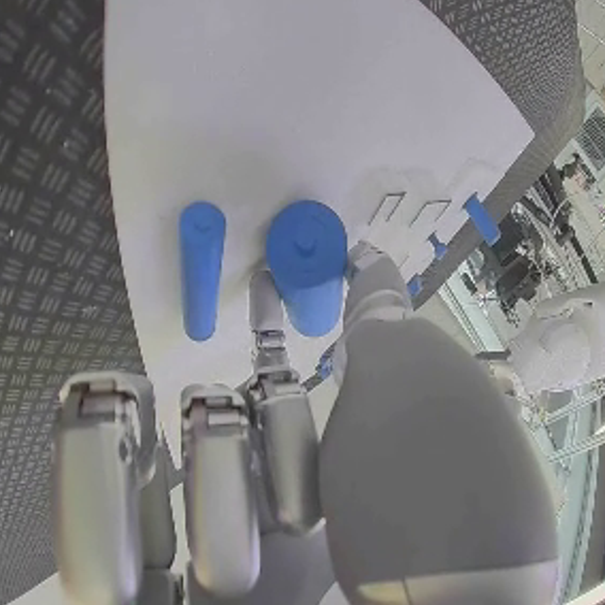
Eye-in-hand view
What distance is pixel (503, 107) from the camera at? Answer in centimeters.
16.3 cm
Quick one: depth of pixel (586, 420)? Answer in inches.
62.1 in
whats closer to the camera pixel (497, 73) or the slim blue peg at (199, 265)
The slim blue peg at (199, 265)
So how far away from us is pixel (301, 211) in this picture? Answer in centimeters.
12.2 cm
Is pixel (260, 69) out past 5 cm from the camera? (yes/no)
Yes
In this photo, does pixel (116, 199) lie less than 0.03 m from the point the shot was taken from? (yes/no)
No
